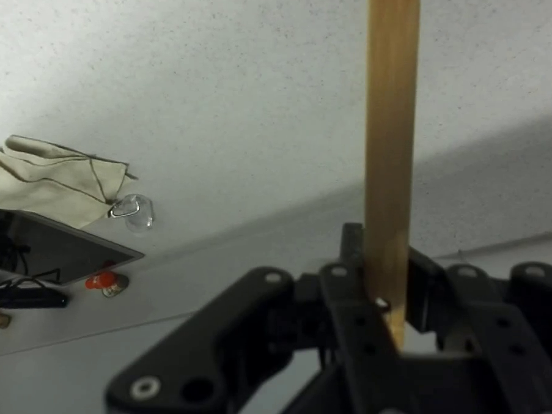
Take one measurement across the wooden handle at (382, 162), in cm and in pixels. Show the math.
Real span ≈ 1.2 cm
Edge pixels: (365, 162), (413, 163)
Span in the image = sqrt((413 - 365)^2 + (163 - 162)^2) = 48 px
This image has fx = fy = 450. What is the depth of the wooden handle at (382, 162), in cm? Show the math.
Distance = focal length * real span / span in the image = 450 * 1.2 / 48 = 11.2 cm
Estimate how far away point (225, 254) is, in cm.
74.4
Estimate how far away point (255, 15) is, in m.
0.352
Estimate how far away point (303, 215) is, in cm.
64.8
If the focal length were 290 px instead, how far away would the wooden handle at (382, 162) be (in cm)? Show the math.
Distance = focal length * real span / span in the image = 290 * 1.2 / 48 = 7.2 cm
